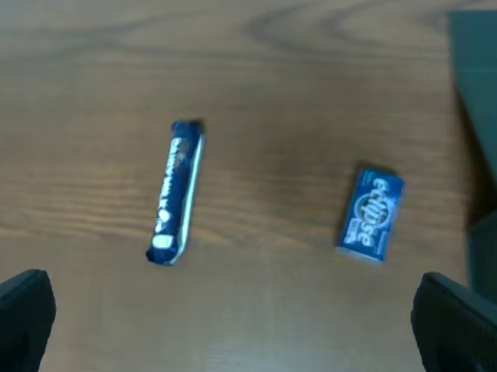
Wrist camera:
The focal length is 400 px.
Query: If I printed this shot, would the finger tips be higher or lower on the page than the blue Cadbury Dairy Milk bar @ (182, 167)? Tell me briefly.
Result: The finger tips are lower in the shot.
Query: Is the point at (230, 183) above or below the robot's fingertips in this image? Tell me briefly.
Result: In the image, the point at (230, 183) is above the robot's fingertips.
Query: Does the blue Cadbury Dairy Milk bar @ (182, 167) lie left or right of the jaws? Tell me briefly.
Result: Left, I think.
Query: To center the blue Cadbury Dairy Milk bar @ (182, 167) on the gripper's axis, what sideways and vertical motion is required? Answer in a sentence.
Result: Move the gripper 1.8 in left and 4.4 in down.
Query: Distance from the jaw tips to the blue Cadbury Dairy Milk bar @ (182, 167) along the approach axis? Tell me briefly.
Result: Close to 10.8 in.
